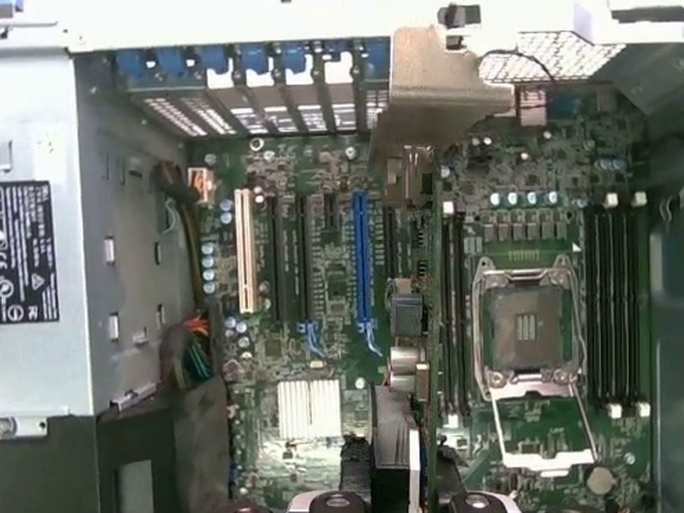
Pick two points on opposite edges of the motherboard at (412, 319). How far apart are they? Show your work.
Actual size: about 30.6 cm
Edge pixels: (224, 331), (648, 304)
Size in the image = sqrt((648 - 224)^2 + (331 - 304)^2) = 425 px
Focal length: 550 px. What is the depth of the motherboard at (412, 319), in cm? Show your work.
Distance from the camera = focal length * actual size / size in the image = 550 * 30.6 / 425 = 39.6 cm
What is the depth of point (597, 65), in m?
0.327
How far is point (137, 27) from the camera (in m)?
0.237
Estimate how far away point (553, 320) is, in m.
0.392
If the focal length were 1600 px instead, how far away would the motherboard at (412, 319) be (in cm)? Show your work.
Distance from the camera = focal length * actual size / size in the image = 1600 * 30.6 / 425 = 115.2 cm
